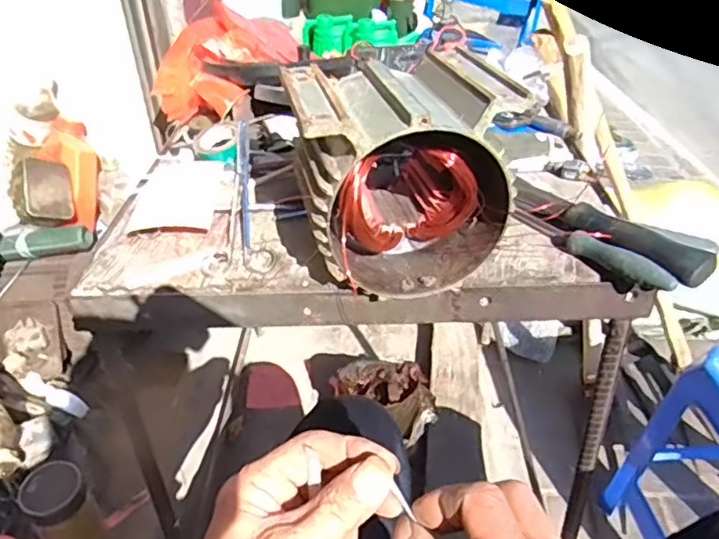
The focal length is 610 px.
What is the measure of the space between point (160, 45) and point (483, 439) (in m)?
0.883

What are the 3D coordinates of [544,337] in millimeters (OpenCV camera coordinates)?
(502, 184, 1644)

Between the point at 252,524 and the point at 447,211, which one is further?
the point at 447,211

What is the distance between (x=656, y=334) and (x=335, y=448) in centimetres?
154.8

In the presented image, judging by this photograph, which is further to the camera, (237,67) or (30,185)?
(30,185)

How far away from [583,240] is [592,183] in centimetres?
15.9

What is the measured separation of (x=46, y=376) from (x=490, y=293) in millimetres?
790

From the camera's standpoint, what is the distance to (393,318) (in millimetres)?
558

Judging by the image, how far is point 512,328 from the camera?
5.106ft

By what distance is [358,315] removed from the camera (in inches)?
21.89

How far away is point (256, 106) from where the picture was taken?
78.2cm

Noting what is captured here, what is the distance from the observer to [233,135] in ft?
2.447

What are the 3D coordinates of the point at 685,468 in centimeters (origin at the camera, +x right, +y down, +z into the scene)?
(73.7, 44.9, 136.9)

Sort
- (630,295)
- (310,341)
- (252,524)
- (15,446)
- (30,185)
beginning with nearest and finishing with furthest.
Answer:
(252,524) → (630,295) → (15,446) → (30,185) → (310,341)

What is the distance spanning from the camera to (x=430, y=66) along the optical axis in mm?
558

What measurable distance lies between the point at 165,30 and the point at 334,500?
867 millimetres

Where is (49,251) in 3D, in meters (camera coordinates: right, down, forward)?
(-0.517, -0.029, 1.011)

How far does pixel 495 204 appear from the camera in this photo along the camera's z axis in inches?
19.79

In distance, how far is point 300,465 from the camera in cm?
33.4

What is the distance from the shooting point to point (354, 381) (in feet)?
3.561

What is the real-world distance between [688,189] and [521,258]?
1720 mm

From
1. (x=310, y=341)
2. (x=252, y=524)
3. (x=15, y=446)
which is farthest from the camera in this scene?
(x=310, y=341)

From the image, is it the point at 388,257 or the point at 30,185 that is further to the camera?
the point at 30,185
